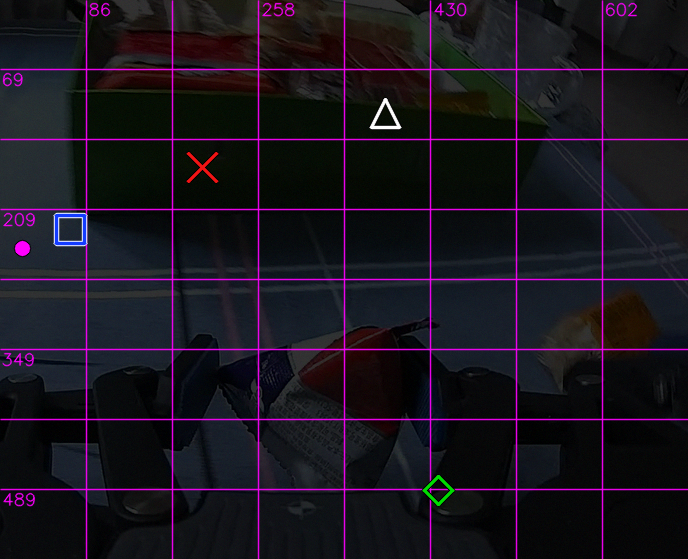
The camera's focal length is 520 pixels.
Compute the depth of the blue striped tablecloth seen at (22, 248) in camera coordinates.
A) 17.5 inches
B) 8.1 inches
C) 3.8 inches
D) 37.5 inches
B

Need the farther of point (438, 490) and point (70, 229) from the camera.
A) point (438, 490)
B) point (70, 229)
B

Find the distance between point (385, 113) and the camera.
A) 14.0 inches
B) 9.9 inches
B

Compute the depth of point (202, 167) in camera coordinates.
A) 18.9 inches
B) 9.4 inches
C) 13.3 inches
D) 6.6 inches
B

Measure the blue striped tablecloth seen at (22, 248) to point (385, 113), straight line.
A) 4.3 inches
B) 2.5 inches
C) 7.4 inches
C

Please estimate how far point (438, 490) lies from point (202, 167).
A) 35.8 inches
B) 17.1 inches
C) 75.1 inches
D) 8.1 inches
D

